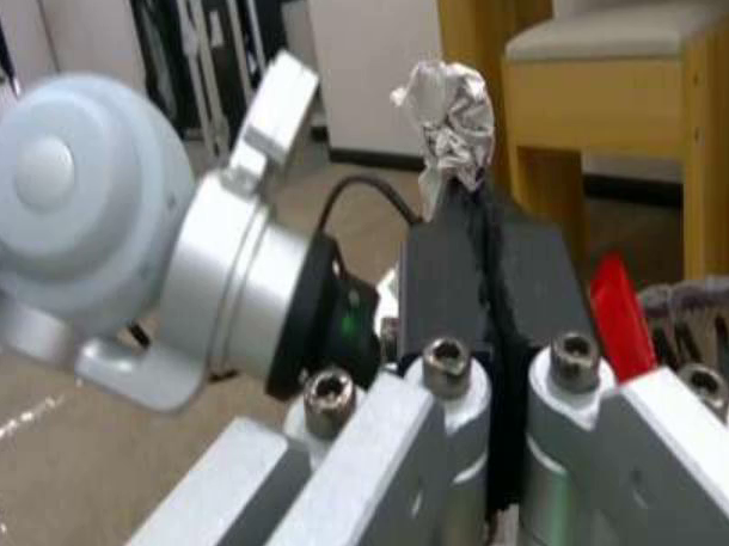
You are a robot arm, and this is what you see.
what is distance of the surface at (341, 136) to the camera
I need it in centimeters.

~260.8 cm

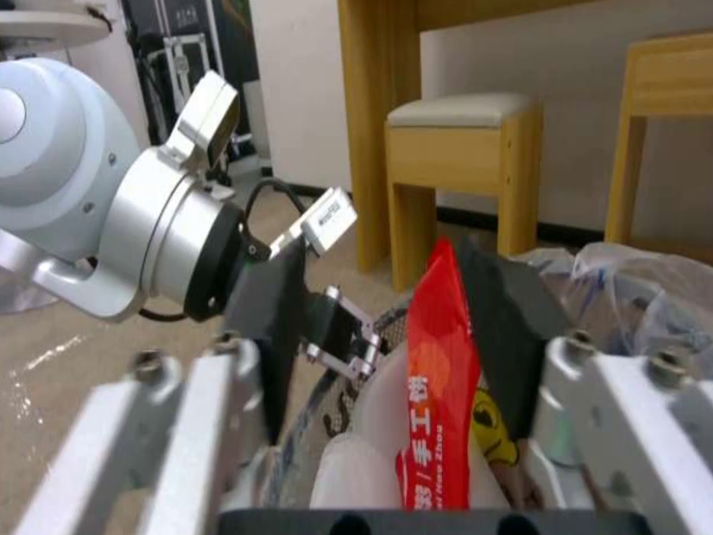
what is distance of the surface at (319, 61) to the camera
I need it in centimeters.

~200.0 cm

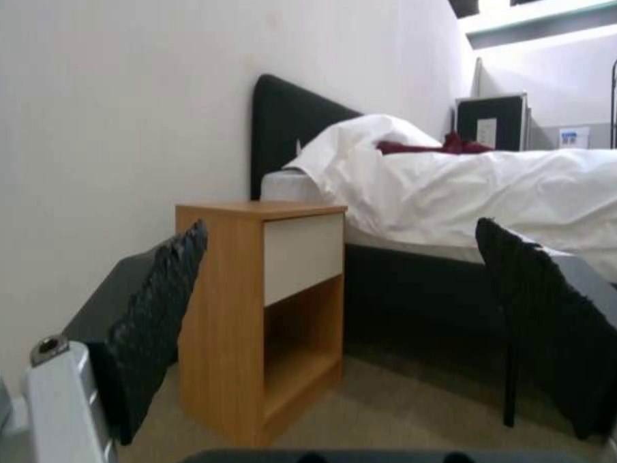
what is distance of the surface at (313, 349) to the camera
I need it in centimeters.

~109.3 cm

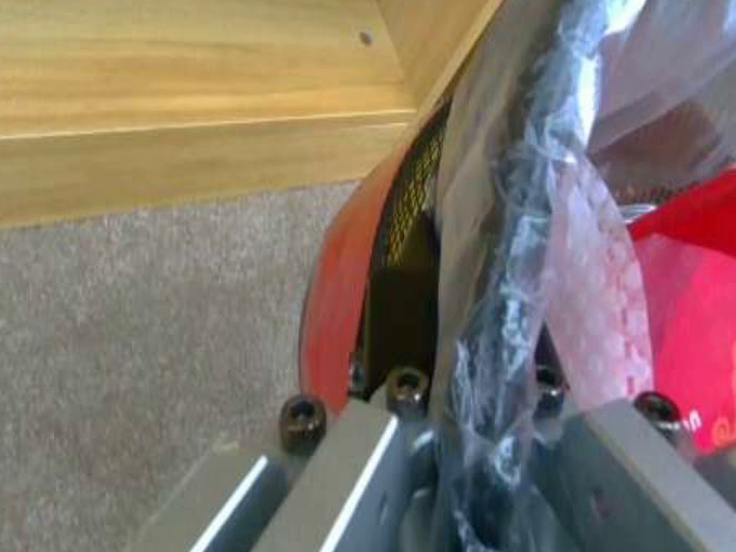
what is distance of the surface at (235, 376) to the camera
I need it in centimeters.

~44.2 cm

